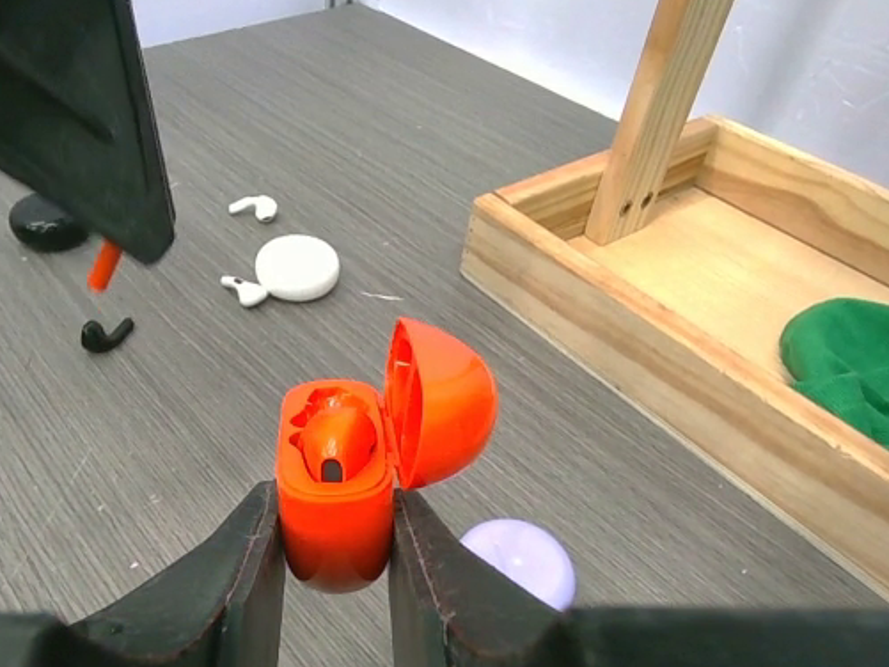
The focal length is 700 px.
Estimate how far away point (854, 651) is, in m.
0.03
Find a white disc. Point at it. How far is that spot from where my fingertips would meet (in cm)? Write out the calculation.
Where the fingertips would meet: at (337, 501), depth ≈ 14.9 cm
White disc: at (295, 266), depth ≈ 40.3 cm
Forward = object depth - fingertip depth = 40.3 - 14.9 = 25.4 cm
Right of the fingertips ≈ -2.8 cm
Down from the fingertips ≈ -10.5 cm
Total distance = sqrt(forward^2 + right^2 + down^2) = sqrt(25.4^2 + (-2.8)^2 + (-10.5)^2) = 27.6 cm
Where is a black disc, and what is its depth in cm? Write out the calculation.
Pixel: (43, 227)
Edges: (13, 208), (72, 247)
Span in the image = sqrt((72 - 13)^2 + (247 - 208)^2) = 71 px
Actual span ≈ 4.3 cm
Depth = focal length * actual span / span in the image = 700 * 4.3 / 71 = 42.4 cm
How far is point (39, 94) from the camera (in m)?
0.17
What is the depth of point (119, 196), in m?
0.19
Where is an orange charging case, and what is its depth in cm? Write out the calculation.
Pixel: (350, 437)
Edges: (284, 543), (455, 337)
Span in the image = sqrt((455 - 284)^2 + (543 - 337)^2) = 268 px
Actual span ≈ 4.7 cm
Depth = focal length * actual span / span in the image = 700 * 4.7 / 268 = 12.3 cm
